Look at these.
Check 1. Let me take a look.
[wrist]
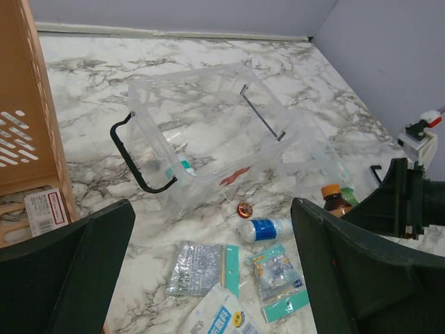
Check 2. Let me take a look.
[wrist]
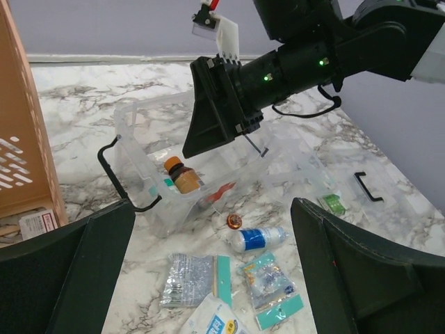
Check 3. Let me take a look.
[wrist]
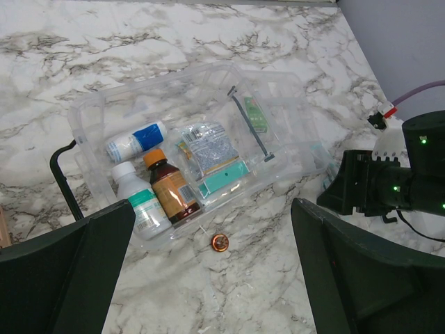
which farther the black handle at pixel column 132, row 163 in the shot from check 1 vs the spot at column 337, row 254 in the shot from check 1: The black handle at pixel column 132, row 163 in the shot from check 1
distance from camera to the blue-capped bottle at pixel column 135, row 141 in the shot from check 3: 36 centimetres
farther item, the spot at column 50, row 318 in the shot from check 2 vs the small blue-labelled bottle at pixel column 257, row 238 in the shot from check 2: The small blue-labelled bottle at pixel column 257, row 238 in the shot from check 2
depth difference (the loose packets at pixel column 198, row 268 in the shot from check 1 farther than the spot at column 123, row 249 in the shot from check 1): 22 centimetres
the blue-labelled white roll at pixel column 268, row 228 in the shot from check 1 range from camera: 41 centimetres
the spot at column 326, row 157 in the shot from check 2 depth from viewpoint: 66 centimetres
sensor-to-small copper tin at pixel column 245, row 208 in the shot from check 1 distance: 44 centimetres
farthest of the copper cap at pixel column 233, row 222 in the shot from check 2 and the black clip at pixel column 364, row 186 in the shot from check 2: The black clip
